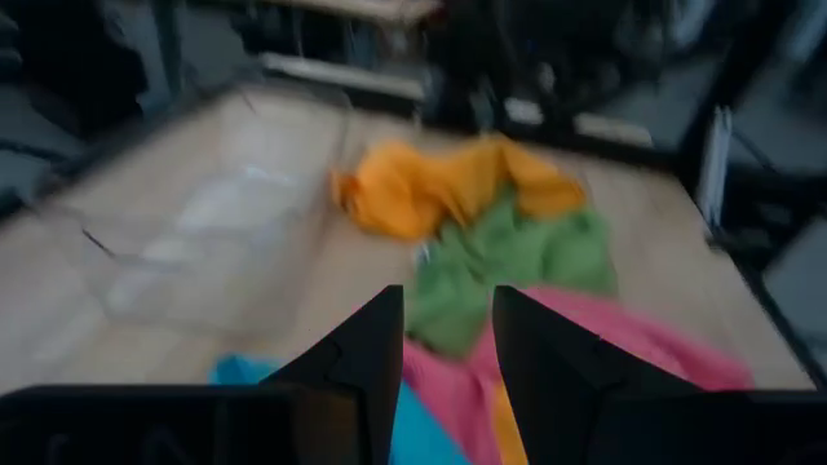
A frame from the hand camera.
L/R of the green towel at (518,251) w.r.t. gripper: Right.
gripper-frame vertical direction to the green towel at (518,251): Down.
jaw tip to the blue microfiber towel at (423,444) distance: 97 millimeters.
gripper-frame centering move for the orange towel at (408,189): 20 millimeters left, then 48 millimeters down.
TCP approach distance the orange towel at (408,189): 336 millimeters.
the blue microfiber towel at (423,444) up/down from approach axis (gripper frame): 88 millimeters down.
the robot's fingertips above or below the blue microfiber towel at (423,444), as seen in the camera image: Above.
